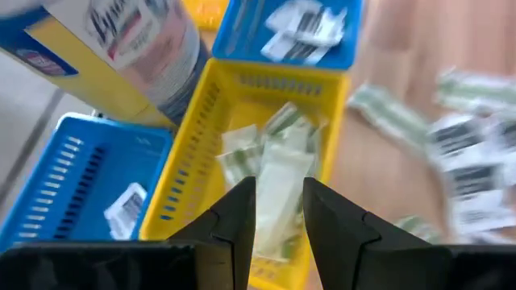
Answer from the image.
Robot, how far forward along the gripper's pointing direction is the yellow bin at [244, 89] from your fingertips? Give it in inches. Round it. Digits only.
6
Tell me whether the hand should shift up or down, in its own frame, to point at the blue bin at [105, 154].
down
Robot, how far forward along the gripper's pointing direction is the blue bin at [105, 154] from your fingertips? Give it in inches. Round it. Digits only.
6
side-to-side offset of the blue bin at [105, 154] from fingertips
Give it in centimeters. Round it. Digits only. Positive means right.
-17
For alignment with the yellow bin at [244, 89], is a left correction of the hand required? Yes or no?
Yes
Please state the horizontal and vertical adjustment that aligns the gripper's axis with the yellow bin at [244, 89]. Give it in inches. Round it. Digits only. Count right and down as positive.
-1, -1
